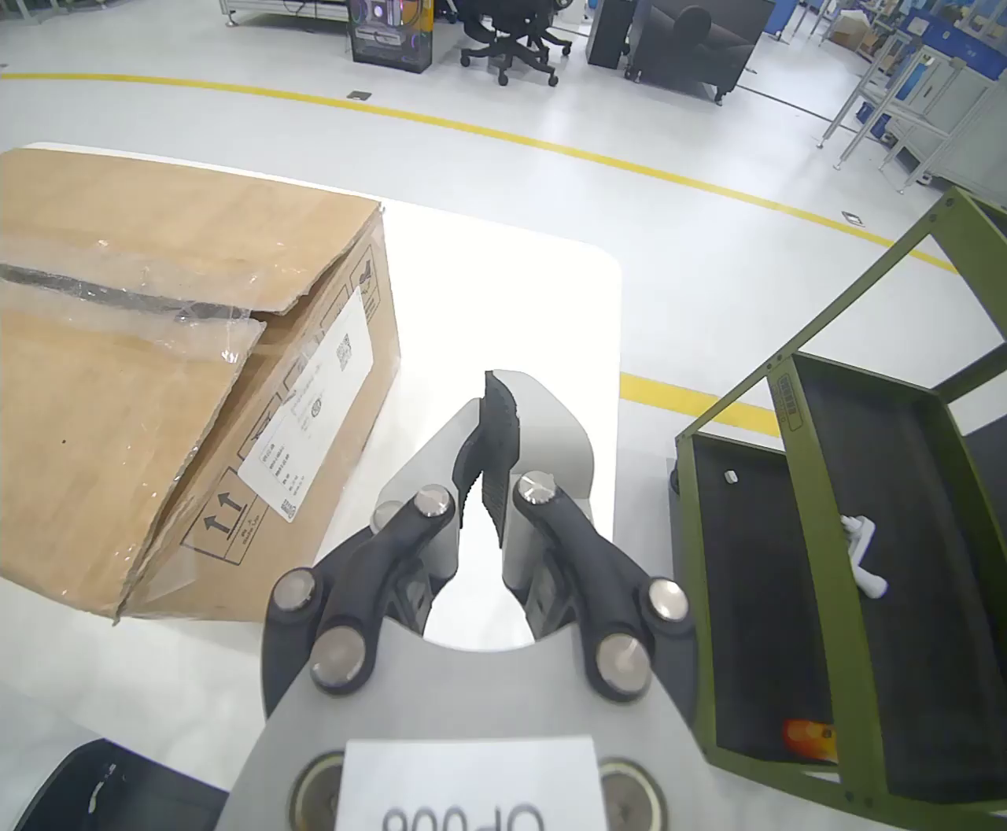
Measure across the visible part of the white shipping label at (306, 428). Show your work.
Actual size ≈ 12.6 cm
Opposite edges: (263, 498), (368, 332)
Size in pixels = √((368 − 263)² + (498 − 332)²) = 196 px
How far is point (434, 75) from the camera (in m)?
2.269
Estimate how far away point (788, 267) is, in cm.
162.0
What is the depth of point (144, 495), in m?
0.134
